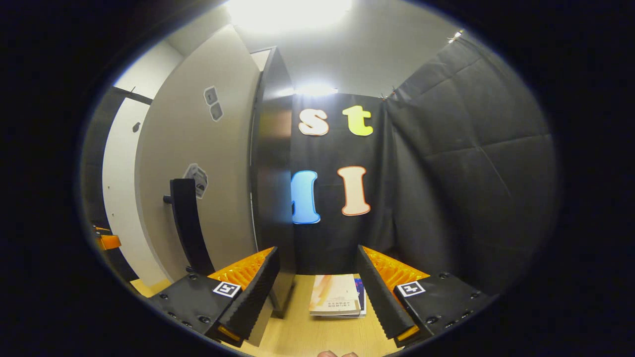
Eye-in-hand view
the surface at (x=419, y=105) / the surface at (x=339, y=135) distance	512 millimeters.
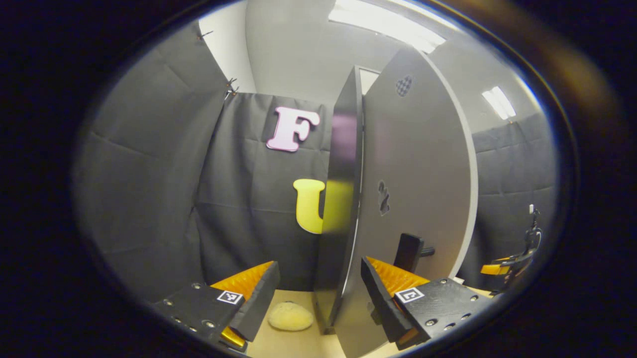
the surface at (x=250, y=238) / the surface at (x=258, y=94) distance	1047 millimeters.
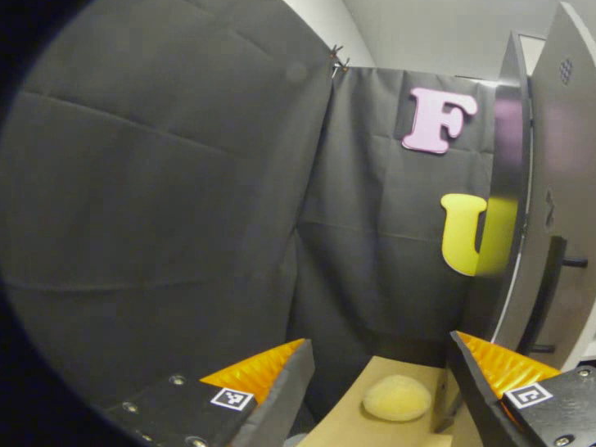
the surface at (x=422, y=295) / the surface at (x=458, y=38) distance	2489 millimeters.
